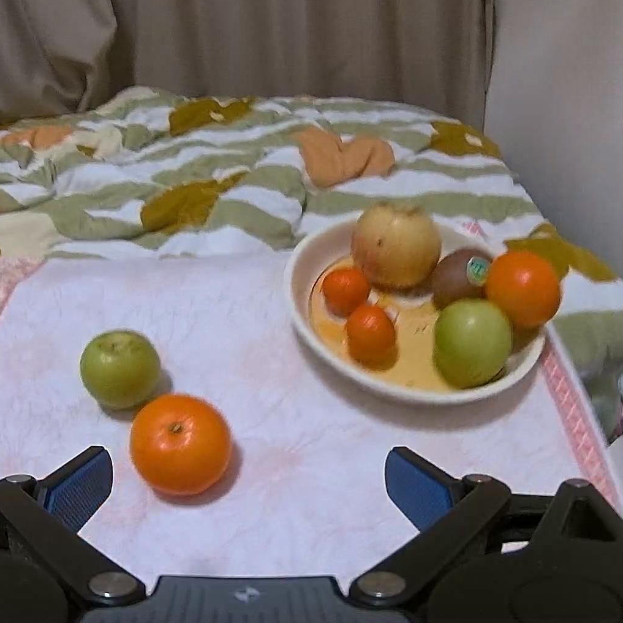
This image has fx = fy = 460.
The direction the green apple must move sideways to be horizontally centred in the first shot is right.
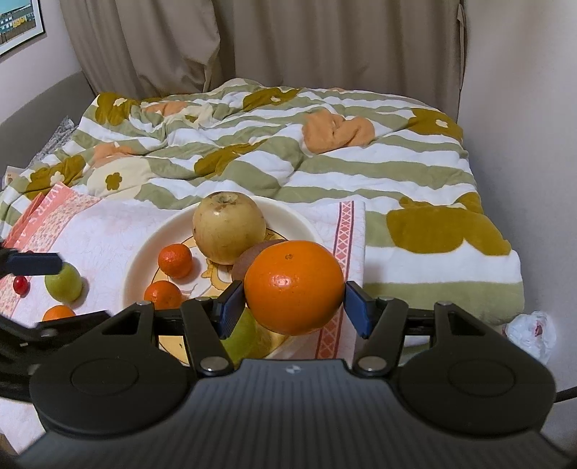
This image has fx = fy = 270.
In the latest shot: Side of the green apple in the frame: left.
